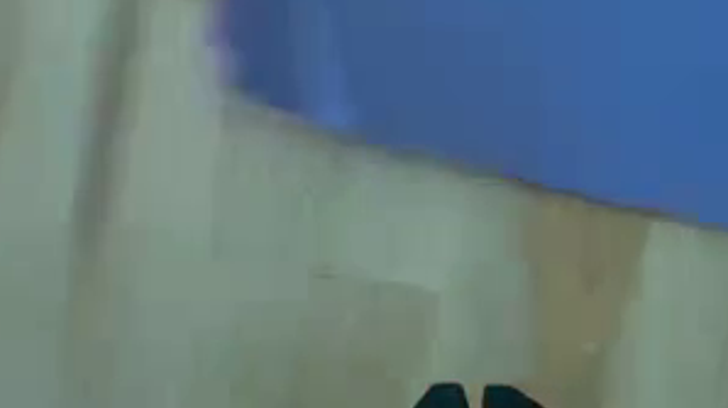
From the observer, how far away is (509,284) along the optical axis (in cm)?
15.4

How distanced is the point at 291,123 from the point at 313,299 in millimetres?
31

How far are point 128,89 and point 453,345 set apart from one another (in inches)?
2.90

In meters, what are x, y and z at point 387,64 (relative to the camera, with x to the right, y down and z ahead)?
(0.004, -0.025, 0.149)

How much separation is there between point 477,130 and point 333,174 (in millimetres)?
30

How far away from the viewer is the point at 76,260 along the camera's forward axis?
12.9 cm

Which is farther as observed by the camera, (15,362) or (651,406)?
(651,406)

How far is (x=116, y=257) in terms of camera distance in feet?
0.428

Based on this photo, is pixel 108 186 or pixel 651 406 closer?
pixel 108 186

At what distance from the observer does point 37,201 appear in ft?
0.419

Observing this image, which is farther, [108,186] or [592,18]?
[592,18]

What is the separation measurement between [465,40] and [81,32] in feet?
0.226

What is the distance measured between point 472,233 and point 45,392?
0.080 meters

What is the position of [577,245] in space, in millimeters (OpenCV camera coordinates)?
(44, 9, 160)

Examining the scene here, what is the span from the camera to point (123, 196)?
0.132 metres

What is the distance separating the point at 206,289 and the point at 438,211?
4.6cm

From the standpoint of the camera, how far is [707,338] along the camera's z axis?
169mm

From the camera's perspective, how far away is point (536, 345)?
15.5 centimetres

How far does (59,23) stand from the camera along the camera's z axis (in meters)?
0.132

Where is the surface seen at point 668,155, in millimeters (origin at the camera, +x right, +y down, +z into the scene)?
(65, -10, 168)

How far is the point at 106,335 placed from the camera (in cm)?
12.9
